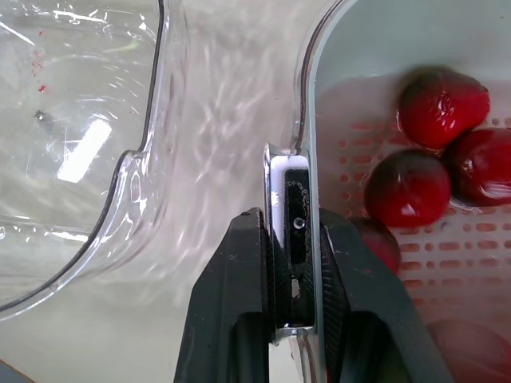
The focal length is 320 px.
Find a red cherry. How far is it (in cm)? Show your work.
Pixel: (444, 103)
Endpoints: (422, 74), (460, 134)
Apparent size = sqrt((460 - 422)**2 + (134 - 74)**2) = 71 px
Real size ~ 2.8 cm
Distance from the camera = focal length * real size / apparent size = 320 * 2.8 / 71 = 12.6 cm
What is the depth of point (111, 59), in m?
0.159
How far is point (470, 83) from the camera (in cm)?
12.0
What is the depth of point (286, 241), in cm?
7.6
